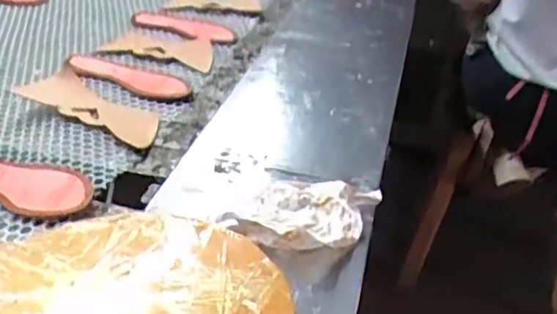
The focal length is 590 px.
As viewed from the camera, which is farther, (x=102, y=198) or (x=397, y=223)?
(x=397, y=223)

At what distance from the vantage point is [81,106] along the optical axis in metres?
0.822

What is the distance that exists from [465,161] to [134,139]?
0.823 m

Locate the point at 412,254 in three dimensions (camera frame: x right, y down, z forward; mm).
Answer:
(338, 247, 1484)

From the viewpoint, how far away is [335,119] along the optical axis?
31.16 inches

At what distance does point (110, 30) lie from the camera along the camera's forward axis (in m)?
1.120

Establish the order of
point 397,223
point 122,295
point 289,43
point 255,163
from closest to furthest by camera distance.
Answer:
point 122,295, point 255,163, point 289,43, point 397,223

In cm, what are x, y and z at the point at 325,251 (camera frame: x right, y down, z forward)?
(4.6, 9.2, 57.5)

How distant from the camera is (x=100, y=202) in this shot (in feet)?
2.180

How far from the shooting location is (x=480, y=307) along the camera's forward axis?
1.611m

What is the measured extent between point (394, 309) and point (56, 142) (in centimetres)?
108.5

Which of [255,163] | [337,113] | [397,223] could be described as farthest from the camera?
[397,223]

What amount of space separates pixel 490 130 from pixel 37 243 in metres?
1.022

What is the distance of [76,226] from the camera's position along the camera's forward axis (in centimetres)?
49.6

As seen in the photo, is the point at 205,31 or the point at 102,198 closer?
the point at 102,198

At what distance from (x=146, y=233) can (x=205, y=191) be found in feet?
0.551

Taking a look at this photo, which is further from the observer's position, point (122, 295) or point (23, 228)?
point (23, 228)

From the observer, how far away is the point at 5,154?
2.465 ft

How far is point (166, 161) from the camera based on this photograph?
74.6cm

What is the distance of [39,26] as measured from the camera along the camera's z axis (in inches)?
45.16

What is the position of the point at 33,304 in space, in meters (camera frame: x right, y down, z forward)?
(-0.175, 0.106, 0.420)

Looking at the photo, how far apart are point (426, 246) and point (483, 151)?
299mm

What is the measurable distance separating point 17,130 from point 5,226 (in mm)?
209
